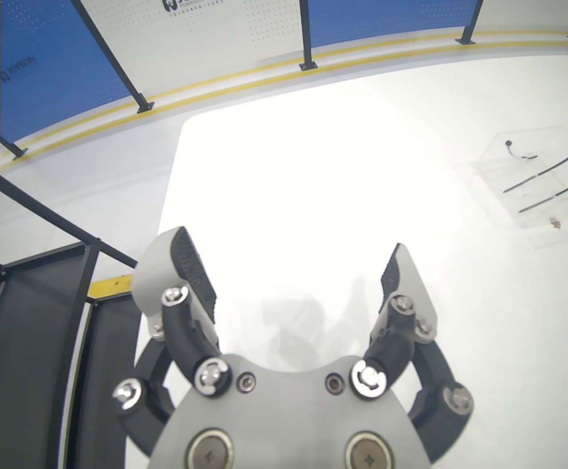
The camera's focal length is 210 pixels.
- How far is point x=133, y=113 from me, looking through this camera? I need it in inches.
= 75.1
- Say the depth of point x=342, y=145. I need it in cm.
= 29.1
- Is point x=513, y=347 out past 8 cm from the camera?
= Yep.
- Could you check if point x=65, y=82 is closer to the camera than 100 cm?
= Nope.
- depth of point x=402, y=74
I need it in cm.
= 37.7
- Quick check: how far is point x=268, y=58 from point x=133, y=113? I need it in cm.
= 134.9
